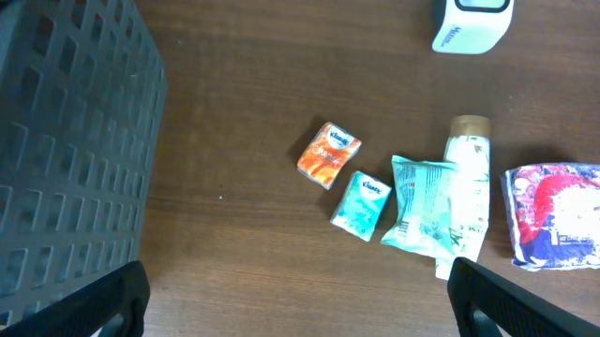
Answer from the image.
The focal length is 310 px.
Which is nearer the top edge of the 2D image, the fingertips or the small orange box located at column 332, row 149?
The small orange box located at column 332, row 149.
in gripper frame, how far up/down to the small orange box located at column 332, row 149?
0.079 metres down.
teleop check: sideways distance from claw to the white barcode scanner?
0.228 metres right.
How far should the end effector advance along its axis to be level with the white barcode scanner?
Around 0.378 metres.
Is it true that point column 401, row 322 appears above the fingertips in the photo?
No.
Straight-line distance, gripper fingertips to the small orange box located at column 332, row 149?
Around 0.309 metres.
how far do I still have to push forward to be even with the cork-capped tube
Around 0.303 metres.
